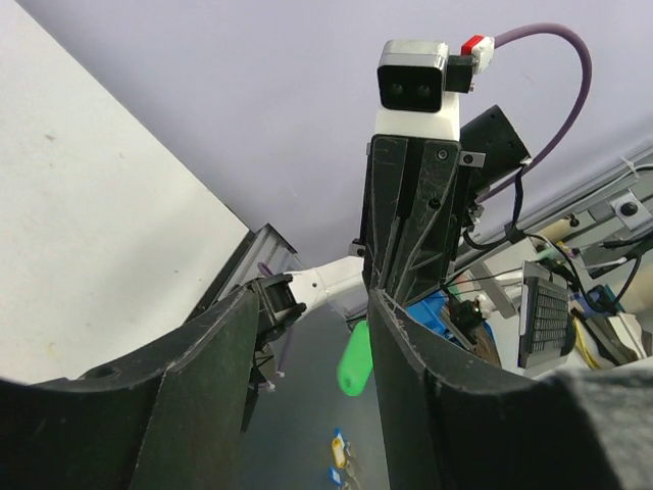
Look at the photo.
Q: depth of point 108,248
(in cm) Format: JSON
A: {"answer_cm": 55.4}
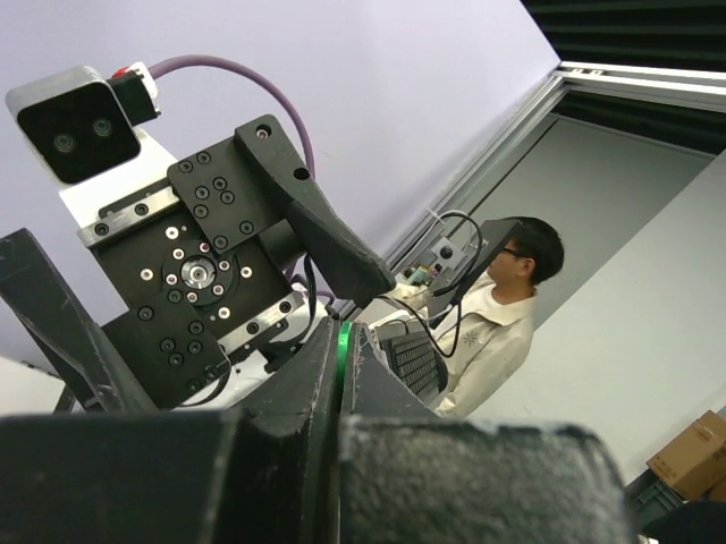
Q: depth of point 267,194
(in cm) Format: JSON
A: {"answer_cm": 22.9}
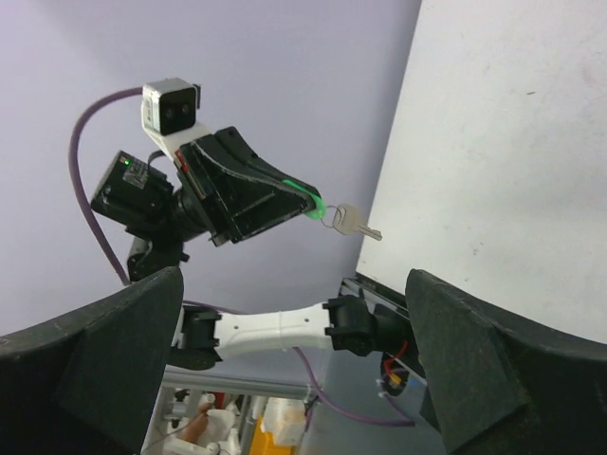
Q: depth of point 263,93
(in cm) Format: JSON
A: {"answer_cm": 85.2}
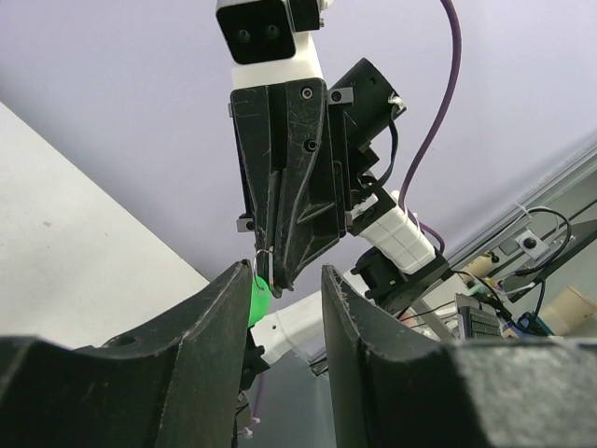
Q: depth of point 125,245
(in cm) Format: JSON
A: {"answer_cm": 72.4}
